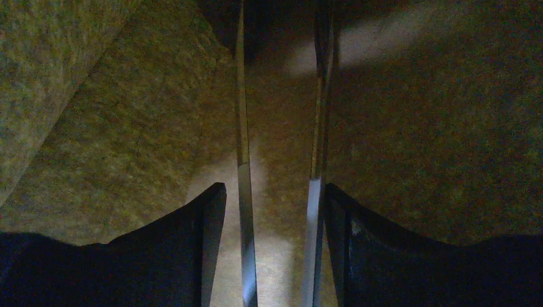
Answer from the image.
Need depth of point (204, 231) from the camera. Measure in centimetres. 10.2 cm
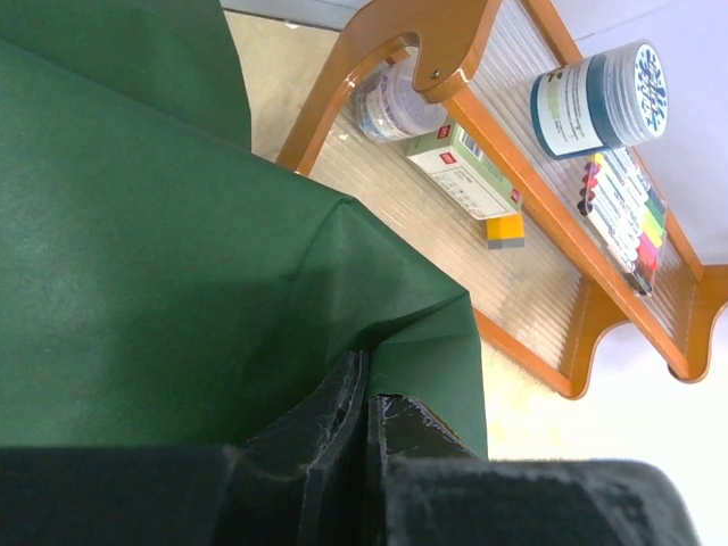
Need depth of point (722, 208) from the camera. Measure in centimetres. 57.3 cm
